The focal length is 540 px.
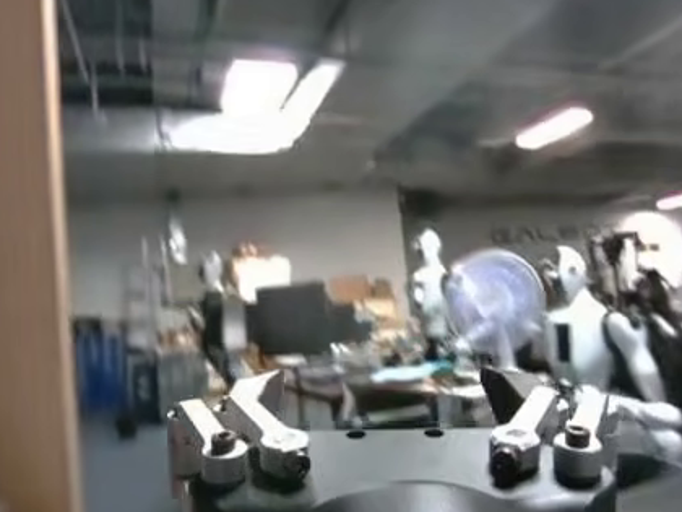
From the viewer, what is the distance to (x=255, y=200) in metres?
7.993

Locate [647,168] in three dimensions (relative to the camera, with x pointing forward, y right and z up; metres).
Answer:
(7.139, 4.224, 1.207)

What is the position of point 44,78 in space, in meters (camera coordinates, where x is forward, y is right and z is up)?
(0.925, -0.506, 0.302)

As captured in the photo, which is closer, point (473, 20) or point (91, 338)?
point (473, 20)

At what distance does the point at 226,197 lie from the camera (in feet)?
26.233

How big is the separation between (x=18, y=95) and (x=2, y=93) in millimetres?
110

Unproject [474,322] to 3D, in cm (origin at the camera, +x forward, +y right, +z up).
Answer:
(182.9, 46.4, -23.0)

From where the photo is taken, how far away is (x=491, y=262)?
6.041 ft

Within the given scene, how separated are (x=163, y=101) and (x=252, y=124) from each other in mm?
1039

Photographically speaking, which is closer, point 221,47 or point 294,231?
point 221,47

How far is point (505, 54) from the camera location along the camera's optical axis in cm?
507.7

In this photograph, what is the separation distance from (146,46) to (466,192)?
4.482 metres

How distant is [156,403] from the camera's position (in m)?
6.234

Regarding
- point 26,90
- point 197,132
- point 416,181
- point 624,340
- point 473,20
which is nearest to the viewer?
point 26,90

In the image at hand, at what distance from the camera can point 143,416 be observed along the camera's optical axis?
20.437 feet

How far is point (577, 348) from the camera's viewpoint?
2026 millimetres

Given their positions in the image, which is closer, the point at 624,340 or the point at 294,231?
the point at 624,340

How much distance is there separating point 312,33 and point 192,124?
2347 mm

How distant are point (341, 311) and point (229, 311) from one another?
133.1 centimetres

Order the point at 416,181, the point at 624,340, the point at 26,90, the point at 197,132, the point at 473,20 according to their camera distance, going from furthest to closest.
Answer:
the point at 416,181 > the point at 197,132 > the point at 473,20 > the point at 624,340 > the point at 26,90

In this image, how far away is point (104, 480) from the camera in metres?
4.019

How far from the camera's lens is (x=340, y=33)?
4779 mm

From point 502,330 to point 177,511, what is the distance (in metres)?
2.445
